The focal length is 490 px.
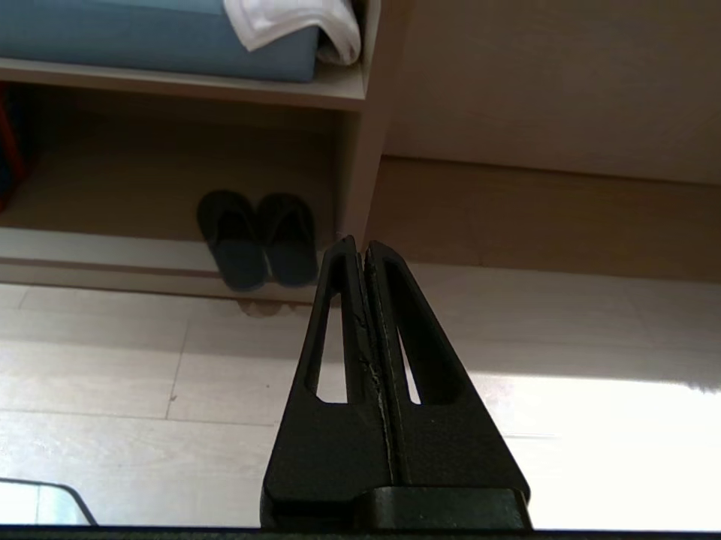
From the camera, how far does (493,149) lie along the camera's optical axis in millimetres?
1340

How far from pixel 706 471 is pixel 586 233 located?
57.6 cm

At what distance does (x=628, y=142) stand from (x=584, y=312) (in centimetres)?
58.3

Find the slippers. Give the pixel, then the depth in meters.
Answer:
[259,240], 0.912 meters

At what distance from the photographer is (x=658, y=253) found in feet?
4.020

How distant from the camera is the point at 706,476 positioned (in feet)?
2.780

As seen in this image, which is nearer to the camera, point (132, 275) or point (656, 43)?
point (132, 275)

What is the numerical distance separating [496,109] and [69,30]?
98.2 cm

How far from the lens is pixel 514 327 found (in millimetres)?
997

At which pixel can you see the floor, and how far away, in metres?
(28, 361), 0.770 metres

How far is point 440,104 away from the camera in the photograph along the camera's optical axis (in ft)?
4.053

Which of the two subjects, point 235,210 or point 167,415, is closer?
point 167,415

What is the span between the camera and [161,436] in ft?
2.386

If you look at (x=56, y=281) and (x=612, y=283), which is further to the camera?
(x=612, y=283)

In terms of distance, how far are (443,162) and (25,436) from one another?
1122 millimetres

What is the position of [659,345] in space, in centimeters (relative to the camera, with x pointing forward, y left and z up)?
(102.6, -60.3, -15.3)

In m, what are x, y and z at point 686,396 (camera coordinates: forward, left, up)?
(0.951, -0.610, -0.237)

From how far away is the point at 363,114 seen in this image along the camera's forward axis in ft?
2.166

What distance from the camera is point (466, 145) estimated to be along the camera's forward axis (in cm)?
132.7
